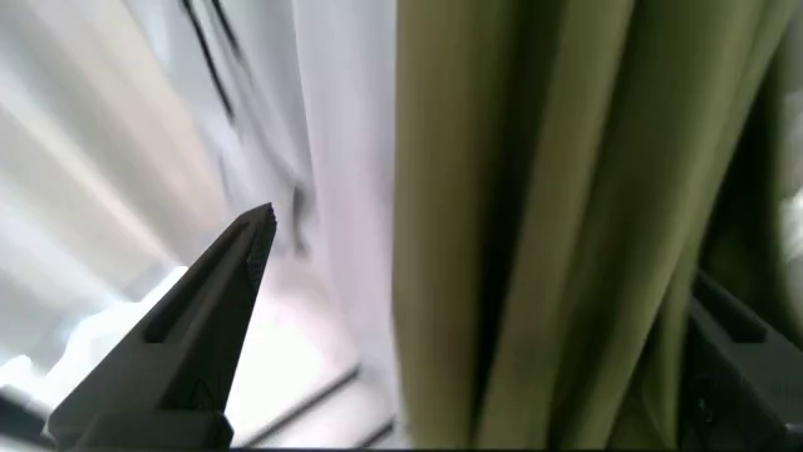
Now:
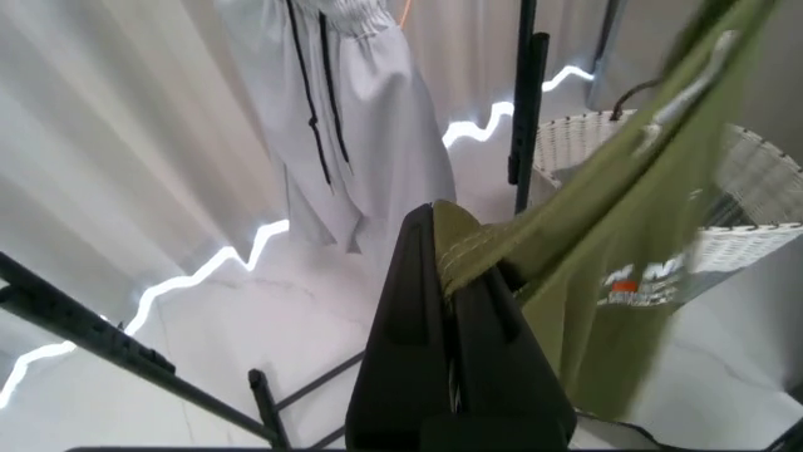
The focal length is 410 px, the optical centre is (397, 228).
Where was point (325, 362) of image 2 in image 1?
[291, 400]
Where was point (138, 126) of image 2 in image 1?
[55, 119]
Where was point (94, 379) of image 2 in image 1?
out of view
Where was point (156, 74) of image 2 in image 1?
[74, 55]
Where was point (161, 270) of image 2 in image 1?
[99, 299]
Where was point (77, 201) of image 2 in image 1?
out of view
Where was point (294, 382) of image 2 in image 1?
[252, 428]
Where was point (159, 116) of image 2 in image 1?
[83, 107]
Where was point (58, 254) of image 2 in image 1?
out of view
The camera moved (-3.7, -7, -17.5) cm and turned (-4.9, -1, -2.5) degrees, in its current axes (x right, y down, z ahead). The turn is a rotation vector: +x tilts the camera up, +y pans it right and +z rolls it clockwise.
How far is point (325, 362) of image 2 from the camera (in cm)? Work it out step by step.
In image 1: (291, 400)
Lens distortion: small
With the camera's turn undone = (291, 400) rotated by (4.9, 1, 2.5) degrees = (295, 355)
Parallax in x = 295 - 325 = -30 px
Pixels from centre = 295 - 397 = -102 px
Depth = (focal length * move right - pixels from centre * move ahead) / parallax = (410 * (-3.7) - (-102) * (-17.5)) / (-30) = (-1517 - 1785) / (-30) = -3302 / (-30) = 110.1 cm
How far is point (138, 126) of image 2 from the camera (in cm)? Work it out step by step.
In image 1: (55, 119)
Lens distortion: small
With the camera's turn undone = (55, 119) rotated by (4.9, 1, 2.5) degrees = (63, 67)
Parallax in x = 63 - 138 = -75 px
Pixels from centre = 63 - 397 = -334 px
Depth = (focal length * move right - pixels from centre * move ahead) / parallax = (410 * (-3.7) - (-334) * (-17.5)) / (-75) = (-1517 - 5845) / (-75) = -7362 / (-75) = 98.2 cm
